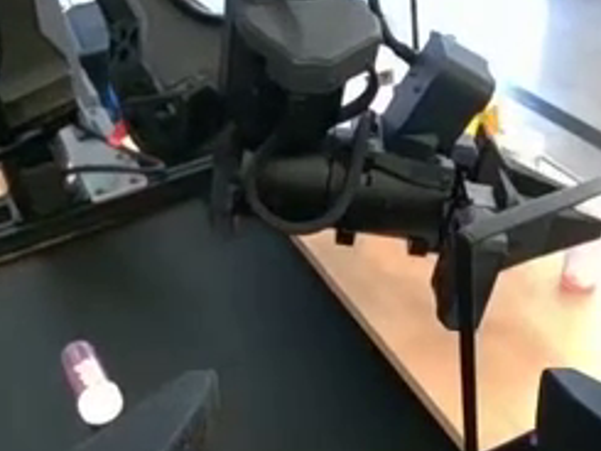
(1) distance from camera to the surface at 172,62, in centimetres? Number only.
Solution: 43.7
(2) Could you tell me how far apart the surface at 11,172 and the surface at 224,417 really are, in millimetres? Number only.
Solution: 305
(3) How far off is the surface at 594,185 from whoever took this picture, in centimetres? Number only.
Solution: 32.6
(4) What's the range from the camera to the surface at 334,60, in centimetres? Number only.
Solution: 36.2
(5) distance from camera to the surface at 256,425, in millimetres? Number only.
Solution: 478
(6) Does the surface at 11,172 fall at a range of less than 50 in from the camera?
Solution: yes
